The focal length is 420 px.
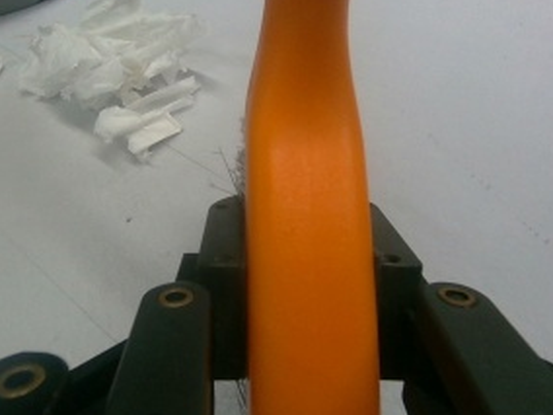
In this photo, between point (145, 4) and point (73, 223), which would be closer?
point (73, 223)

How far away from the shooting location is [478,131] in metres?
0.231

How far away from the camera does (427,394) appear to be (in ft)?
0.234

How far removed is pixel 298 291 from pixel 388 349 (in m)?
0.022

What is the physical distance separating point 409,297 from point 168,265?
13.5 centimetres

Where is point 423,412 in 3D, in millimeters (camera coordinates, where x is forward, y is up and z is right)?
(72, -34, 24)

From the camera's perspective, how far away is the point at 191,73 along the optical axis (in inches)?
10.67

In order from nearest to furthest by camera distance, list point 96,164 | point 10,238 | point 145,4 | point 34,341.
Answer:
point 34,341, point 10,238, point 96,164, point 145,4

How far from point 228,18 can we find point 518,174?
217mm

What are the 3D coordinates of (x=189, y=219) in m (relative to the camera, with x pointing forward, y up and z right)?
(0.206, -0.006, -0.043)

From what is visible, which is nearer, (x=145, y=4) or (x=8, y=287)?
(x=8, y=287)

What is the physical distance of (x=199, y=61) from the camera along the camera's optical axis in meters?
0.279

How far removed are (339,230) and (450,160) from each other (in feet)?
0.541

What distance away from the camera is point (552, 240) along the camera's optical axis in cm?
19.1

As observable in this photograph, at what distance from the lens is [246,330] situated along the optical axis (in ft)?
0.259

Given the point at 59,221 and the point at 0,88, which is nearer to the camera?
the point at 59,221

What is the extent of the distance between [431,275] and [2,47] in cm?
32.8

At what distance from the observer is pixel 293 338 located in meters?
0.072

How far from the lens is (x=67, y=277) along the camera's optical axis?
0.189 metres

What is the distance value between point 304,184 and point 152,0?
0.312 m

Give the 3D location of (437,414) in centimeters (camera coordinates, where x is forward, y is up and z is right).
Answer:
(6.7, -3.2, 2.5)

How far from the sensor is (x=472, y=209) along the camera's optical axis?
0.662 ft

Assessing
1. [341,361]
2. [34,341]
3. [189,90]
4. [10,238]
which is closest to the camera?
[341,361]
